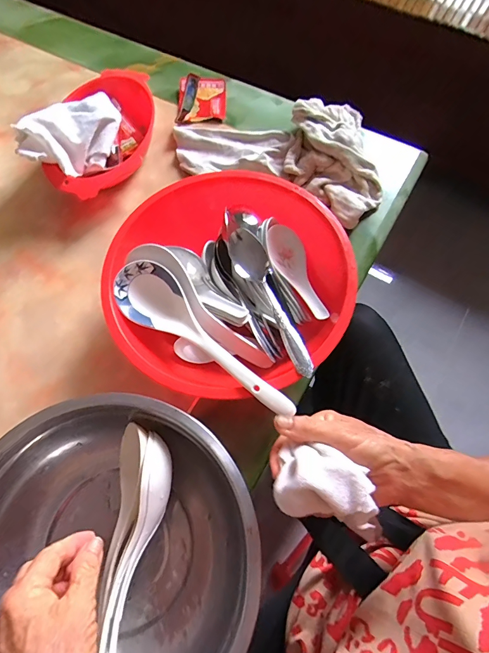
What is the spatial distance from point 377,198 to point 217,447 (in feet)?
1.210

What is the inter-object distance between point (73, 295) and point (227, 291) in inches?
7.79

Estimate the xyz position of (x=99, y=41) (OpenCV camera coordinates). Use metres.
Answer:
(-0.240, -0.472, 0.619)

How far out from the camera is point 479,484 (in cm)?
30.8

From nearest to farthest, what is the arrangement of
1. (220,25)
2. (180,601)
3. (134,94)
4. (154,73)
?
(180,601), (134,94), (154,73), (220,25)

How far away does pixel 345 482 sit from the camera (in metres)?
0.272

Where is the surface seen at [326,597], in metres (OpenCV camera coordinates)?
(0.084, 0.278, 0.377)

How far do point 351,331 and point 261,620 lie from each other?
41.1cm

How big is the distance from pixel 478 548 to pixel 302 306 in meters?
0.249

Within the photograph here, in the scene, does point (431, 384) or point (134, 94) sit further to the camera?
point (431, 384)

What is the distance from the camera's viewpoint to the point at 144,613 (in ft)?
1.103

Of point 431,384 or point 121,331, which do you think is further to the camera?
point 431,384

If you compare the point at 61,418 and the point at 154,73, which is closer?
the point at 61,418

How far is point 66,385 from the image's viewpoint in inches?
16.50

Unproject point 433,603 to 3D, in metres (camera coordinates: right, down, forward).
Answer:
(0.129, 0.188, 0.249)

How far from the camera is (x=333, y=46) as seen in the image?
81.5 cm

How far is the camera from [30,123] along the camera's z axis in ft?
1.463

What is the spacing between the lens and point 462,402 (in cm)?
101.5

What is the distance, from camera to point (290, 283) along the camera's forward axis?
40.8 centimetres

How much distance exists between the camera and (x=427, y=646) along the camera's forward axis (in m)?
0.234

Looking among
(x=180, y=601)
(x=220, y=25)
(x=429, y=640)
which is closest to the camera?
(x=429, y=640)

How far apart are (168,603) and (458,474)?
0.281 metres

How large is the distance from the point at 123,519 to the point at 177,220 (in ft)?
1.053
